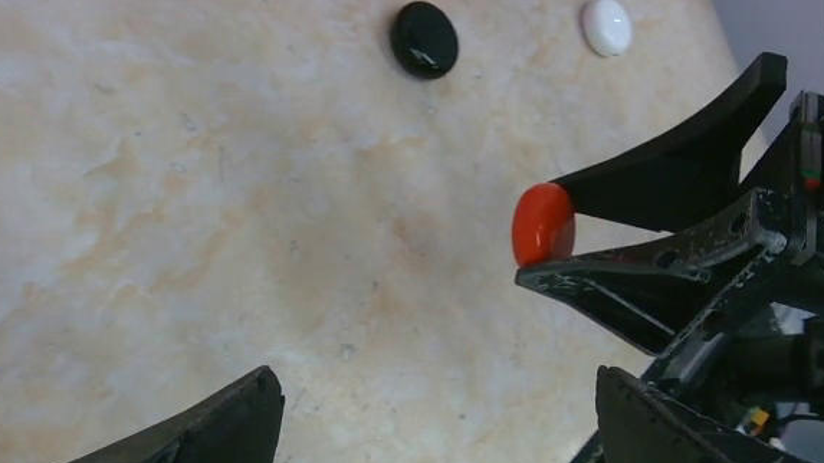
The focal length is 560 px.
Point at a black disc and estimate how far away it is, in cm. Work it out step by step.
Position in the image: (423, 36)
Edges: (424, 2), (424, 78)
Apparent size = 78 - 2 = 76 px
Actual size ≈ 4.8 cm
Depth = focal length * actual size / apparent size = 560 * 4.8 / 76 = 35.4 cm
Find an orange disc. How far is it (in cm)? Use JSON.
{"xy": [545, 216], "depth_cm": 27.4}
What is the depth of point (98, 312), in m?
0.252
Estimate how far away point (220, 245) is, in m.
0.286
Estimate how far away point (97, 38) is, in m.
0.264
